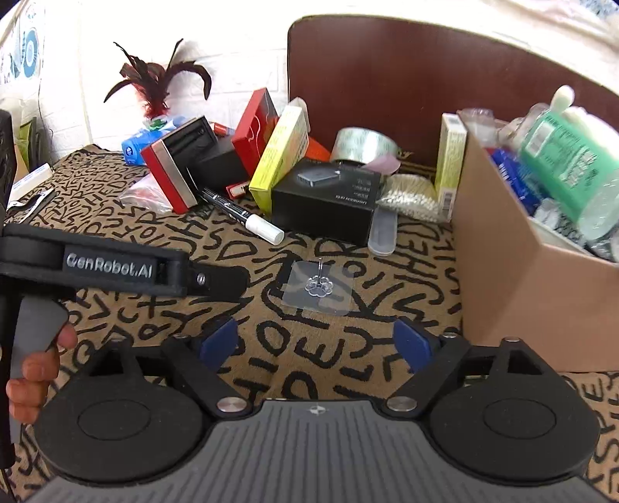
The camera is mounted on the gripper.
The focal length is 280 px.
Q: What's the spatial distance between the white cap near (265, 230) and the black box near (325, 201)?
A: 7.0 cm.
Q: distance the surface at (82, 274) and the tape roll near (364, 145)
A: 34.4 cm.
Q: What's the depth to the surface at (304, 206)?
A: 28.2 cm.
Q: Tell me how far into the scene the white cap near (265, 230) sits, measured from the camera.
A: 29.5 cm.
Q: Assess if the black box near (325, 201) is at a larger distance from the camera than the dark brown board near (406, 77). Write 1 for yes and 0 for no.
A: 0
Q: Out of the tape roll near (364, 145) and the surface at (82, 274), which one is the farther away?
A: The tape roll near (364, 145).
